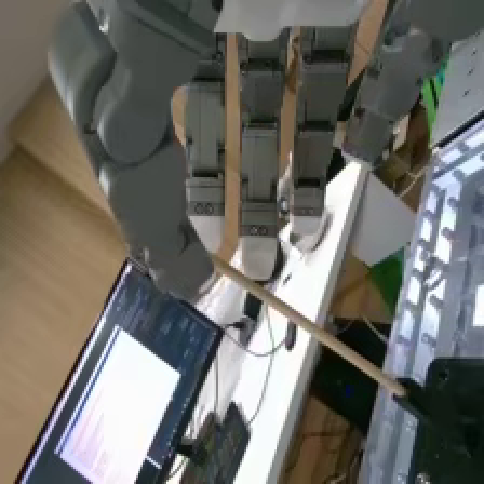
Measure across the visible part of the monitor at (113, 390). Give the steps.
Physical size ≈ 32.6 cm
Endpoints: (72, 370), (186, 427)
Size in the image = sqrt((186 - 72)^2 + (427 - 370)^2) = 127 px
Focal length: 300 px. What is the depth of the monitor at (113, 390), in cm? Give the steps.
Distance from the camera = focal length * physical size / size in the image = 300 * 32.6 / 127 = 77.0 cm
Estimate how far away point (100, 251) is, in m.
2.421
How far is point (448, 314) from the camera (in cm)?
22.2
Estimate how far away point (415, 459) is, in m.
0.180
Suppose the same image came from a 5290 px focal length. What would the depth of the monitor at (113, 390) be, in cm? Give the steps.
Distance from the camera = focal length * physical size / size in the image = 5290 * 32.6 / 127 = 1357.9 cm
